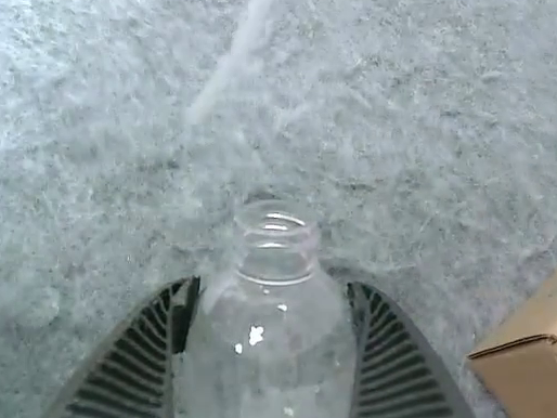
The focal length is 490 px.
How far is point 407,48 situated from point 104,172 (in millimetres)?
177

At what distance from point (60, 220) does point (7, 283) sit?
2.9cm

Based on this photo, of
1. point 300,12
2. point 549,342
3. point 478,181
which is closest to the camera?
point 549,342

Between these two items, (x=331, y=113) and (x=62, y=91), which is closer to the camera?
(x=62, y=91)

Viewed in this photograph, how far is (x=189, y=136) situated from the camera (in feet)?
0.723

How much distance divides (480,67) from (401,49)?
4.8 centimetres

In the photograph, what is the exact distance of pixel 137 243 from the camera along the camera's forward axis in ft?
0.639

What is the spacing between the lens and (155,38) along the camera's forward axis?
24.1 cm

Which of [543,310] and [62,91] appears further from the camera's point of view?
[62,91]

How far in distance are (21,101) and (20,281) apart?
80 millimetres

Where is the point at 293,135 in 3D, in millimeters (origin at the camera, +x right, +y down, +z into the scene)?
(7, -35, 231)

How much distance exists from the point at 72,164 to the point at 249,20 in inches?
4.71

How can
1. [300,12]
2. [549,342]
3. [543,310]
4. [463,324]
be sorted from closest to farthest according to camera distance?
[549,342], [543,310], [463,324], [300,12]

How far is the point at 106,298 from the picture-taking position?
0.602 ft

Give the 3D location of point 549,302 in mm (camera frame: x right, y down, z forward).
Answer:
(103, 36, 183)

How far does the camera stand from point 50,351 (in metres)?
0.173

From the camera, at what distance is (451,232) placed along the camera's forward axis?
0.224 meters

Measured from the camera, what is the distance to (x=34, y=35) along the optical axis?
0.753 ft

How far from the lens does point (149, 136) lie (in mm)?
216

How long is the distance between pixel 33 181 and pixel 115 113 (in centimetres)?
4.5

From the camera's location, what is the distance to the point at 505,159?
0.826ft

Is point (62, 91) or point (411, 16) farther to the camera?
point (411, 16)

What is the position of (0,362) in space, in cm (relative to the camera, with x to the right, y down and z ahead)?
(-9.4, 5.2, 16.9)
